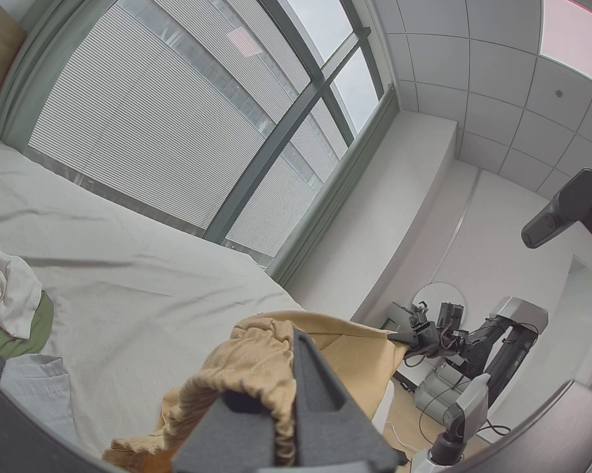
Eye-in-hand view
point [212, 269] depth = 1.031 m
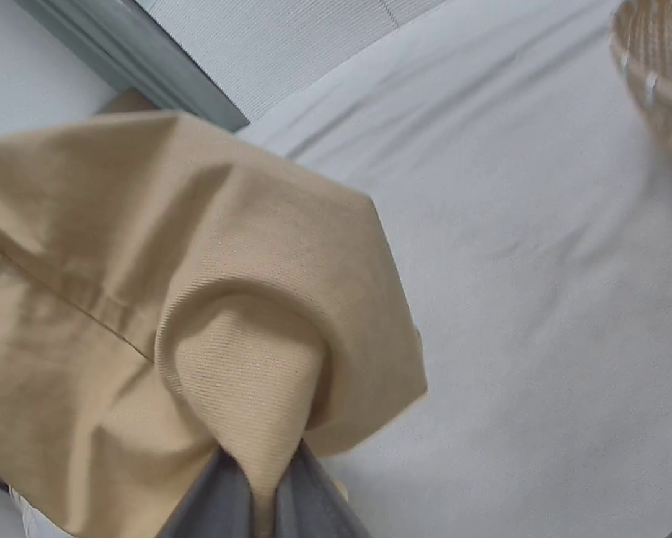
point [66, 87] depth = 0.897 m
